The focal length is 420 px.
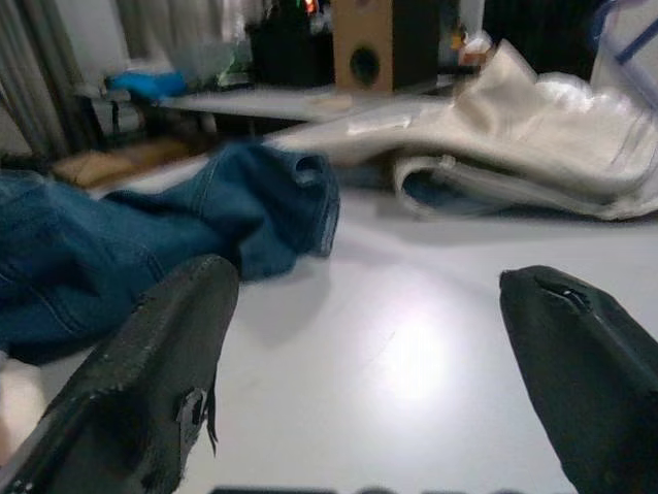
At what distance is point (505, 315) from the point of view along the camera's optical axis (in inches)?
3.85

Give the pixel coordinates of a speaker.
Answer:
(371, 45)

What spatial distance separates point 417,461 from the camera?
0.208 meters

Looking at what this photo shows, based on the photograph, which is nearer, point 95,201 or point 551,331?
point 551,331

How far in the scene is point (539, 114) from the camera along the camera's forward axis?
594mm

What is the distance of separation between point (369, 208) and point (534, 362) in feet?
1.368

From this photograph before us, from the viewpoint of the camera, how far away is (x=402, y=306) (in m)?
0.326

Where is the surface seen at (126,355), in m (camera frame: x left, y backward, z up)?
(0.030, -0.062, -0.016)

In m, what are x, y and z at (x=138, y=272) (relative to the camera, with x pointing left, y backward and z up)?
(0.135, -0.298, -0.019)

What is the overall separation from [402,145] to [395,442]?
33.1 centimetres

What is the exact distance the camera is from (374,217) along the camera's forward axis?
47.5cm

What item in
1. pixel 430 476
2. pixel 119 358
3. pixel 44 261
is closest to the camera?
pixel 119 358

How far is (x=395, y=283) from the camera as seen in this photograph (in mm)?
357

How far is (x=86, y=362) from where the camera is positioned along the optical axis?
6.2 cm

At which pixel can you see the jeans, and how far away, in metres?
(154, 231), 0.319 metres

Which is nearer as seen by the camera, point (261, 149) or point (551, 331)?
point (551, 331)

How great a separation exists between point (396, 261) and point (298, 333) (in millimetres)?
129

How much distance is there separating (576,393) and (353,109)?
101.9 centimetres

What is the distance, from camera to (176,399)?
0.228 ft
